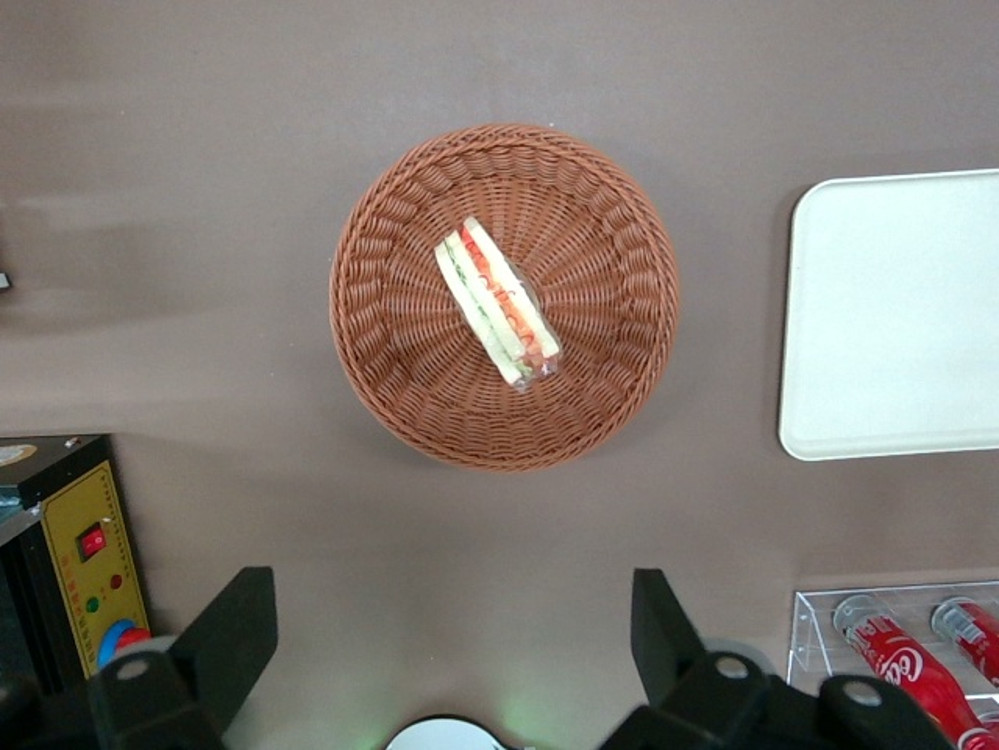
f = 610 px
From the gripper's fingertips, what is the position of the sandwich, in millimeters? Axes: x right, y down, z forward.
[8, -114, 306]
